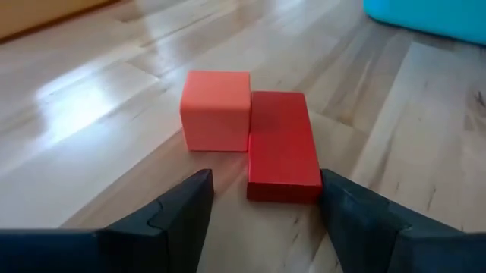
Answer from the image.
1. With a dark bar growing down from the image's top, would the orange block near column 215, row 101 stay uncovered longer than the red block near column 284, row 174?
No.
2. If the photo were flipped upside down, which of the orange block near column 215, row 101 or the red block near column 284, row 174 would end up nearer the bottom edge?
The orange block.
